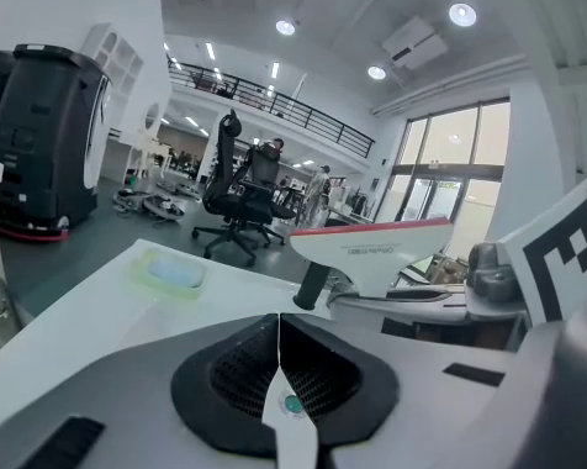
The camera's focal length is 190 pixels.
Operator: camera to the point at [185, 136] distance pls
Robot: 5436 mm, roughly.
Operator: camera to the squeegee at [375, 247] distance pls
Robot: 157 mm, roughly.
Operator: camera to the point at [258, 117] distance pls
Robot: 5113 mm, roughly.
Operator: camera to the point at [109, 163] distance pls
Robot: 1846 mm, roughly.
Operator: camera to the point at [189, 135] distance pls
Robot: 5473 mm, roughly.
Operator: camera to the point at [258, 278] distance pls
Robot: 376 mm, roughly.
